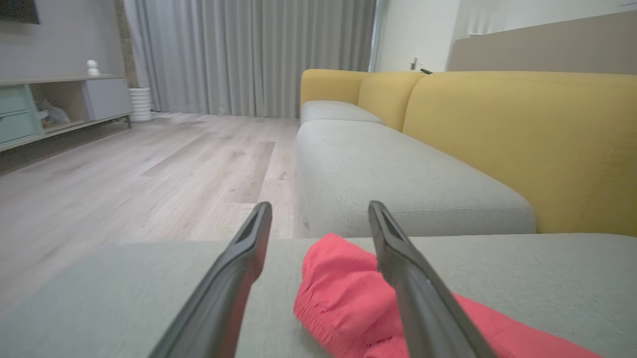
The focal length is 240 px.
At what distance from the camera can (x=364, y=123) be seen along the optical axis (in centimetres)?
140.1

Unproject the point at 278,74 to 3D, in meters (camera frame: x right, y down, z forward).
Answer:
(-0.550, -1.587, 3.333)

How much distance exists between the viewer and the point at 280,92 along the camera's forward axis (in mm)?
3428

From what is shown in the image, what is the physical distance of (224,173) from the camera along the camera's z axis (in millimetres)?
1527

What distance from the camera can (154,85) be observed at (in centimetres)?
320.5

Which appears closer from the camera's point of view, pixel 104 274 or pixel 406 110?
pixel 104 274

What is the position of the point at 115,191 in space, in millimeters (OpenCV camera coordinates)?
(-1046, 8, 1223)

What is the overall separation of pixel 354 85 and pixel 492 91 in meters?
1.93

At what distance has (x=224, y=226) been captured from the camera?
40.26 inches

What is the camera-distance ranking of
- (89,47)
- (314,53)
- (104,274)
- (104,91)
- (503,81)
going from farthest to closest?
(314,53) > (89,47) > (104,91) > (503,81) > (104,274)

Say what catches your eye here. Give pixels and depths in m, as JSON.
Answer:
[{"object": "red garment", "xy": [339, 298], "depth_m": 0.207}]

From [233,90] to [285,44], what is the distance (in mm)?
941

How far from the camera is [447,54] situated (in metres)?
1.62

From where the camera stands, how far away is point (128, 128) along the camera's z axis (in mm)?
2438

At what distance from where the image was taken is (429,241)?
39.6 centimetres

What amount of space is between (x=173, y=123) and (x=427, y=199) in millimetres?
3035

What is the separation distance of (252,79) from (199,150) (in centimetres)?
186.5

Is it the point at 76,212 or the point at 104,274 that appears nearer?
the point at 104,274
